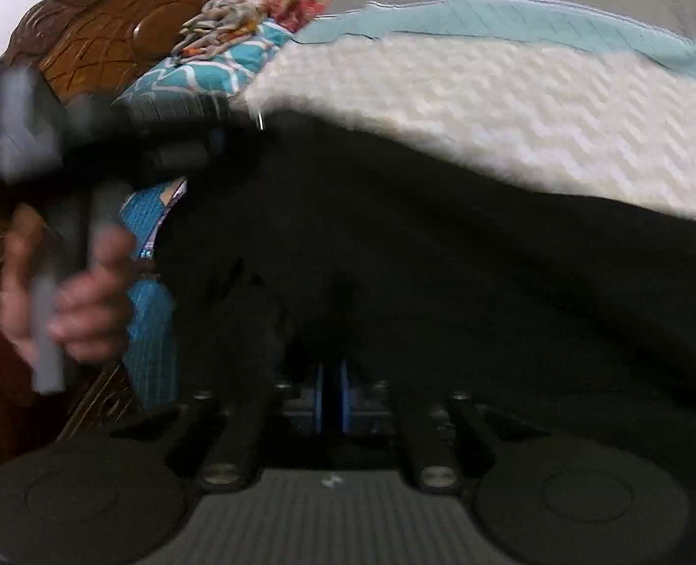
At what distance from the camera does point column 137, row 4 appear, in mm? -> About 639 millimetres.
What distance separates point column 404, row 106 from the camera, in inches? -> It's 12.6 inches away.
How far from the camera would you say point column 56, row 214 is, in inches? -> The camera is 5.3 inches from point column 56, row 214.
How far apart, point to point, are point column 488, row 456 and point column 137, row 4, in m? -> Just about 1.121 metres.
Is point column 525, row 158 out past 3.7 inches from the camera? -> Yes
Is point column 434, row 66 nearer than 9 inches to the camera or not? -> No
